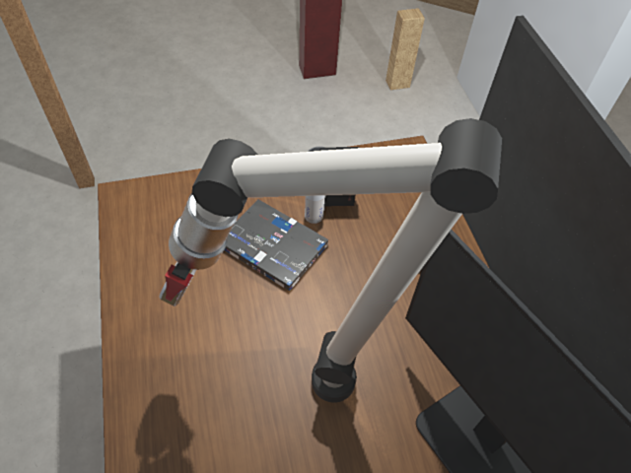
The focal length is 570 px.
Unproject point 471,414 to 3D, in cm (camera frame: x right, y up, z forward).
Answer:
(31.4, -35.7, 114.1)

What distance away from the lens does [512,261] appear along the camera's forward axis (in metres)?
1.597

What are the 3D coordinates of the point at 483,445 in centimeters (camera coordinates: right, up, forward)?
(32.7, -40.8, 110.5)

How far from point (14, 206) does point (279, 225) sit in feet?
5.105

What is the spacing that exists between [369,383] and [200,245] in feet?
1.770

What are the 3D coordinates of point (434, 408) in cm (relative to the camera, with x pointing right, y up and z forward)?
(24.0, -34.7, 114.5)

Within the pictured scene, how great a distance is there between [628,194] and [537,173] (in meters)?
0.307

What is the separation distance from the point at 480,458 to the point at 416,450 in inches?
4.79

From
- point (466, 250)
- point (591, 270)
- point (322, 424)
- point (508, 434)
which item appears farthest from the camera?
point (591, 270)

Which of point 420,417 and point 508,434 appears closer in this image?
point 508,434

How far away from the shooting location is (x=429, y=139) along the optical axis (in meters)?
2.720

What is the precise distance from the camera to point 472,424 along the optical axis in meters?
1.129

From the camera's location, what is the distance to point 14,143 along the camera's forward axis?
2606 millimetres

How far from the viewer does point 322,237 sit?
1366 mm

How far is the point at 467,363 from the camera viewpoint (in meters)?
1.003

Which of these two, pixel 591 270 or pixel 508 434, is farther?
pixel 591 270

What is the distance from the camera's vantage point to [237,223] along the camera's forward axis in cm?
138.3

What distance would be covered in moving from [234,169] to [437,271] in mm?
416

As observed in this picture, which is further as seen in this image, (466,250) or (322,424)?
(322,424)

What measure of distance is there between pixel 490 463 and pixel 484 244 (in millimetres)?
798

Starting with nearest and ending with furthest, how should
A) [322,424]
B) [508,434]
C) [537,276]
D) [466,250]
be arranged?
[466,250], [508,434], [322,424], [537,276]

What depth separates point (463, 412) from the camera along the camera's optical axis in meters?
1.143

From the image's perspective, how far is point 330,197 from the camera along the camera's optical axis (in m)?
1.429
